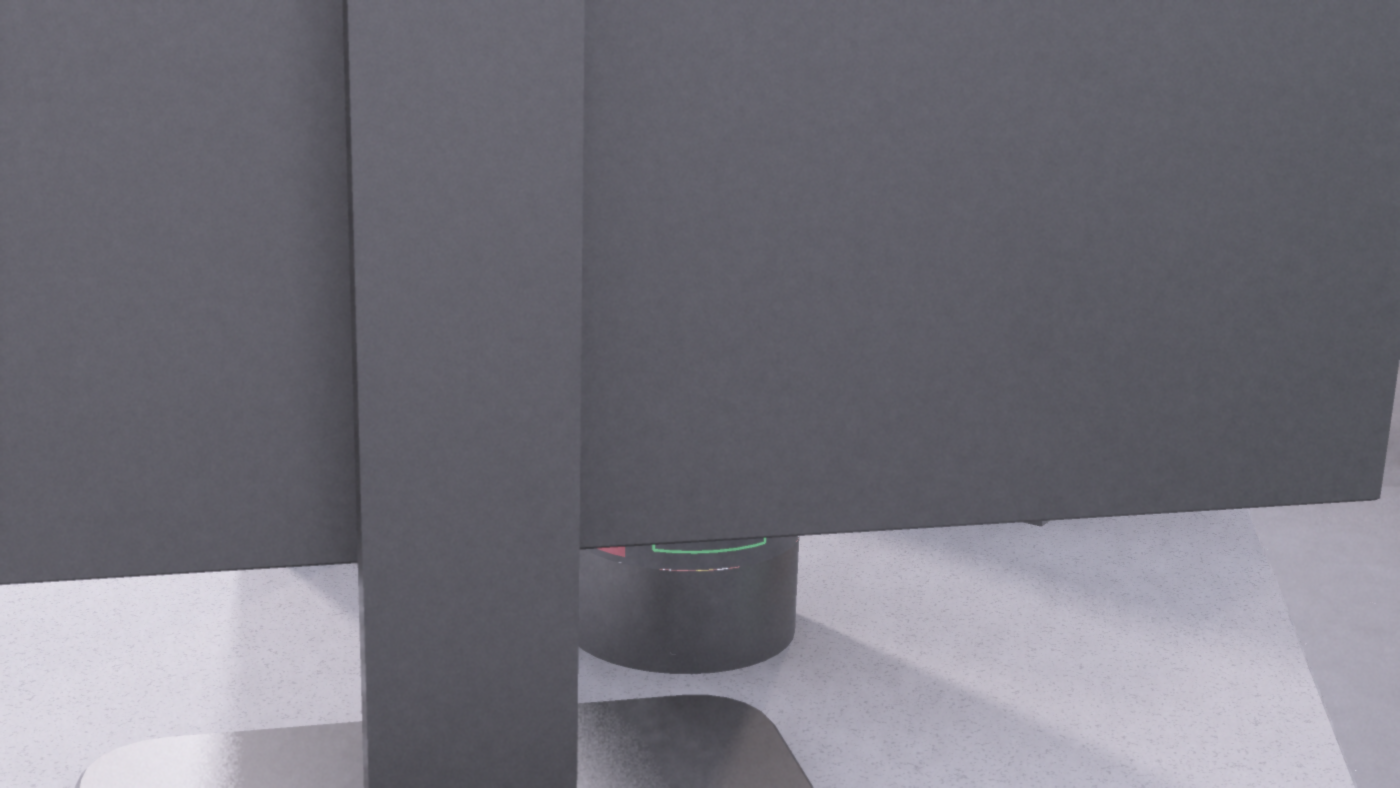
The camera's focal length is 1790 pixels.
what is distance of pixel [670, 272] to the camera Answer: 47.4 cm
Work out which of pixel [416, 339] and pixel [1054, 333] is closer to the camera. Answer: pixel [416, 339]
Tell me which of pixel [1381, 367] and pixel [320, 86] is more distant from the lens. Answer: pixel [1381, 367]
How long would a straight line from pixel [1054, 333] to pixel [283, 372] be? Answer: 21.3 cm
